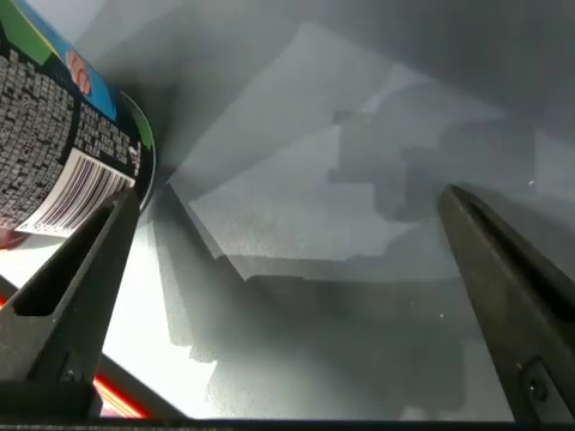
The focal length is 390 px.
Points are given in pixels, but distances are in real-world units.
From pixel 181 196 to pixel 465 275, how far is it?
90 mm

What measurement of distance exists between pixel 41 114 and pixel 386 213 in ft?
0.33

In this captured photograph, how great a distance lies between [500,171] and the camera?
12.6 cm

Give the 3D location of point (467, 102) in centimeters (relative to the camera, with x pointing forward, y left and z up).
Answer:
(12.9, -5.7, 3.6)

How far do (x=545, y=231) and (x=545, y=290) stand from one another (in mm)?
45

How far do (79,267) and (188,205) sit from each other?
0.172ft

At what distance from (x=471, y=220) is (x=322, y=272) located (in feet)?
0.15

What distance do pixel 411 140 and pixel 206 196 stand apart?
0.228 feet

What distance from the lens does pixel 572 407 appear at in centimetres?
7.1

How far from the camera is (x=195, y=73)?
0.439 feet

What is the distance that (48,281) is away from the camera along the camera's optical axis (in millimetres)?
81

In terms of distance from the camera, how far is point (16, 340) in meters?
0.07

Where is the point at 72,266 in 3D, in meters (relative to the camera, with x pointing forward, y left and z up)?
(0.086, 0.050, -0.012)

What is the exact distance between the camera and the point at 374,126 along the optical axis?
0.13 meters

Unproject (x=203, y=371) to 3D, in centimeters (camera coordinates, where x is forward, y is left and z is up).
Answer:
(12.8, 2.8, -5.2)

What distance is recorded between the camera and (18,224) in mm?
91

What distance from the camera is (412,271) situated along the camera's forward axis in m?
0.12

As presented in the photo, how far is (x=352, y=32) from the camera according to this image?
0.433ft
